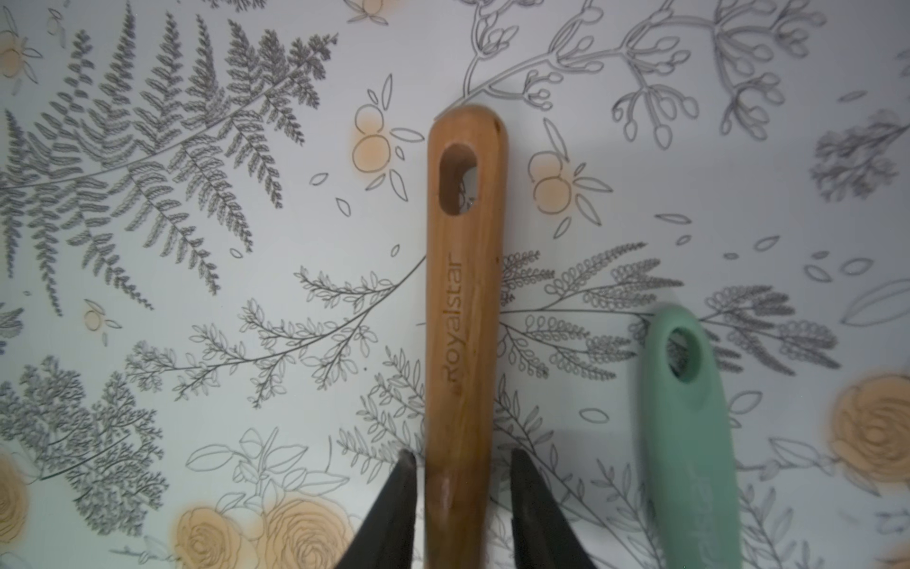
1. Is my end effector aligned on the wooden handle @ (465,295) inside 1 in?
no
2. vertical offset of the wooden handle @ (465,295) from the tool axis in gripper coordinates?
up: 2.0 in
